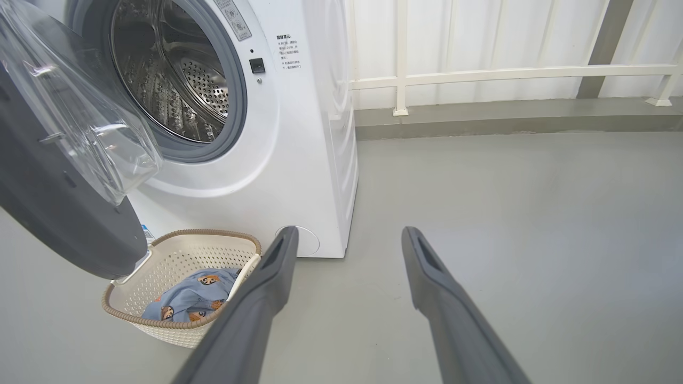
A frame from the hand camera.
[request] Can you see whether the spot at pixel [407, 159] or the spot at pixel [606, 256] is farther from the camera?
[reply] the spot at pixel [407, 159]
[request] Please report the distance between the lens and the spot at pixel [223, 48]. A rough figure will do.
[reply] 40 centimetres
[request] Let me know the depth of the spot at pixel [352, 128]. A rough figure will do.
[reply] 77 centimetres
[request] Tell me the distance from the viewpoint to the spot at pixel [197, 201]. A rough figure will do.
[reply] 58 centimetres
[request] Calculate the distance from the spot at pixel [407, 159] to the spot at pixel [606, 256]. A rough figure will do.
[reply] 63 centimetres
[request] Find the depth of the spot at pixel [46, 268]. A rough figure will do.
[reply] 77 centimetres
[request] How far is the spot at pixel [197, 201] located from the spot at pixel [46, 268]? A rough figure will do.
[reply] 66 centimetres
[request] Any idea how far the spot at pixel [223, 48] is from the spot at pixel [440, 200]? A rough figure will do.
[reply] 67 centimetres
